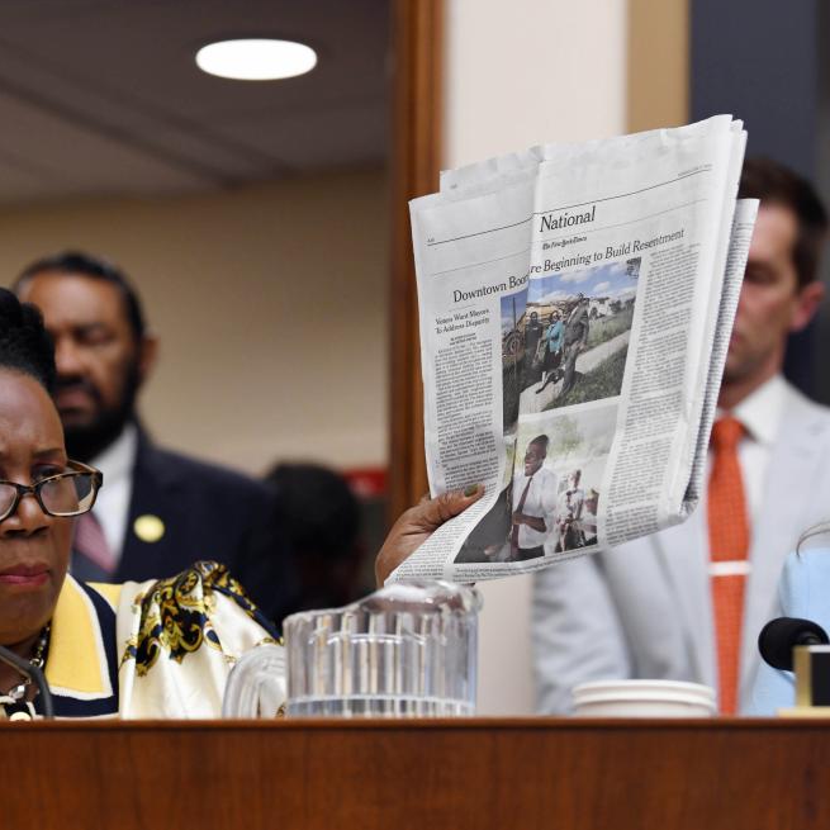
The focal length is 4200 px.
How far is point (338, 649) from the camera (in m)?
2.975
